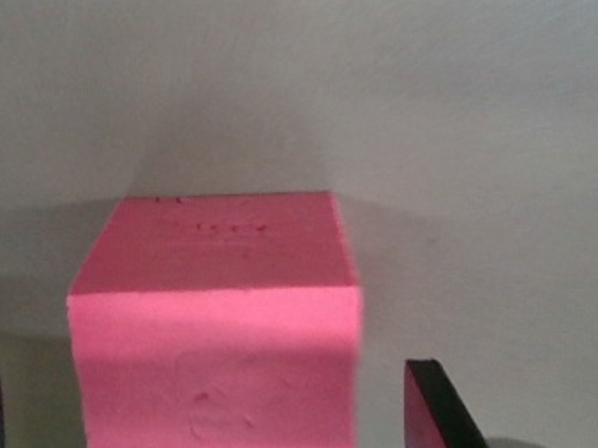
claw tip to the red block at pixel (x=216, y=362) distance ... 2.9 centimetres
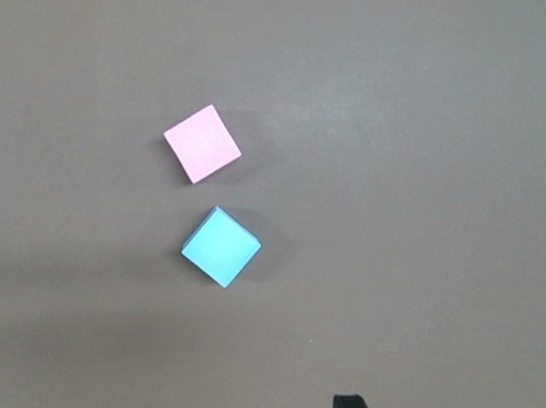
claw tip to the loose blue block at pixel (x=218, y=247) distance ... 43.2 centimetres
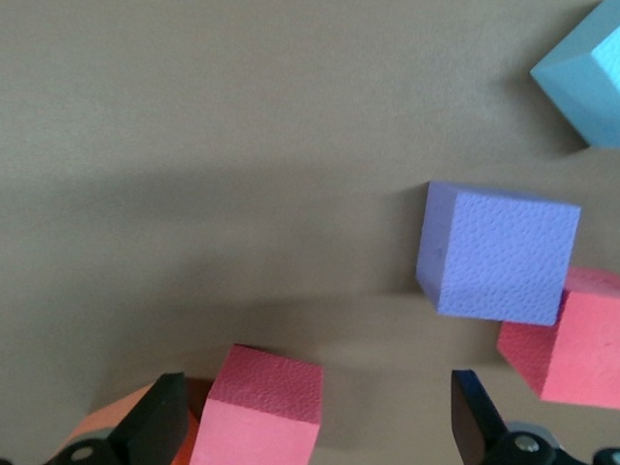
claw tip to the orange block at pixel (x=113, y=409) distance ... 18.3 centimetres
